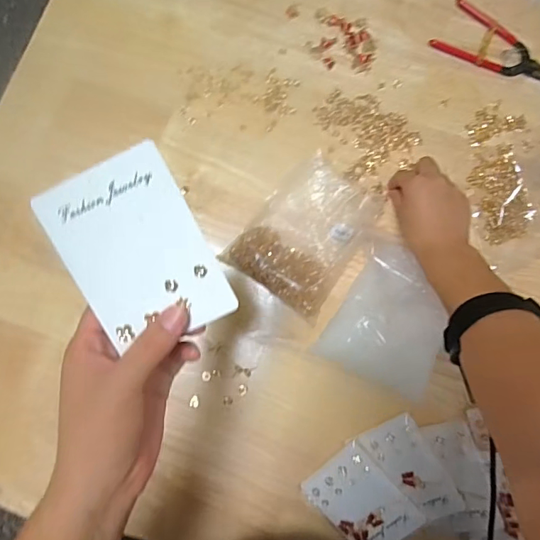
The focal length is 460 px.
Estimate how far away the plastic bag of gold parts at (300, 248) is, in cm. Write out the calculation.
Endpoints: (341, 175), (264, 288)
Physical size ~ 16.0 cm
Apparent size = sqrt((341 - 264)**2 + (288 - 175)**2) = 137 px
Depth = focal length * physical size / apparent size = 460 * 16.0 / 137 = 53.7 cm
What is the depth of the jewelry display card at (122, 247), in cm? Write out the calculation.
Endpoints: (99, 163), (192, 332)
Physical size ~ 11.0 cm
Apparent size = sqrt((192 - 99)**2 + (332 - 163)**2) = 193 px
Depth = focal length * physical size / apparent size = 460 * 11.0 / 193 = 26.2 cm
